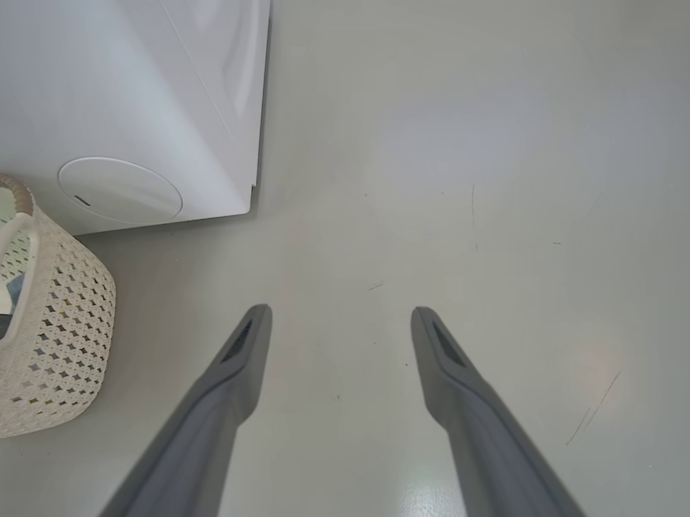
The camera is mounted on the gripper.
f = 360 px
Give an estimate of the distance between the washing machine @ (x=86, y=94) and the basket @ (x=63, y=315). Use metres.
0.182m
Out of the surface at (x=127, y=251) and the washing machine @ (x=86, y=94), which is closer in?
The washing machine @ (x=86, y=94)
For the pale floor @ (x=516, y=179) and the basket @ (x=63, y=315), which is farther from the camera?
The pale floor
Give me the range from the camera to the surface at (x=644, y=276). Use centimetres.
30.6cm
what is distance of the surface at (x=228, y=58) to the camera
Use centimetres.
36.3cm
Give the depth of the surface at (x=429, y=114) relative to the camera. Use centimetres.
42.5cm
